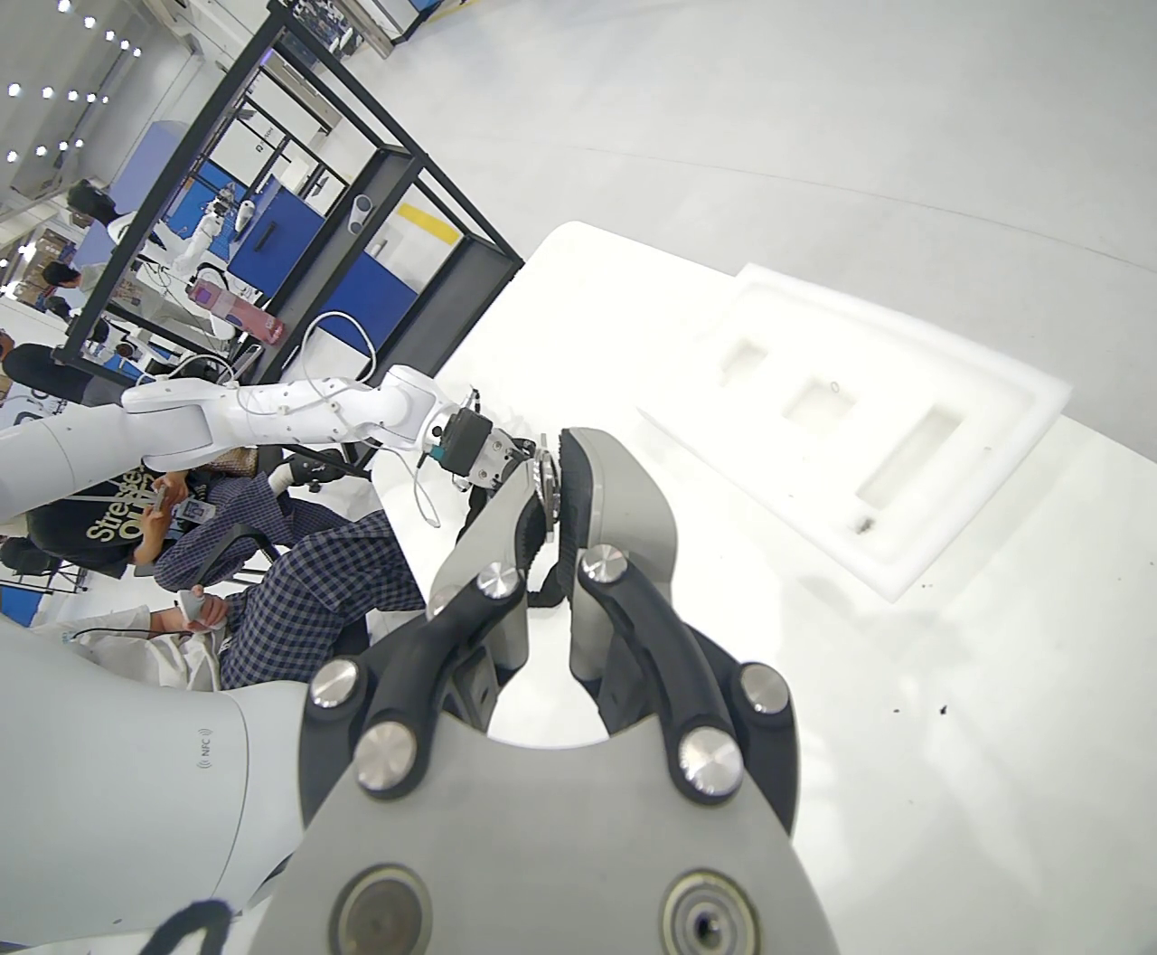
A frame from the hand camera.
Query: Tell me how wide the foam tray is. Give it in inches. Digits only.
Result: 8.2
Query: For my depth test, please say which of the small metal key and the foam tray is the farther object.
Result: foam tray
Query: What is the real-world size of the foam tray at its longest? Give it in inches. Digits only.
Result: 11.7
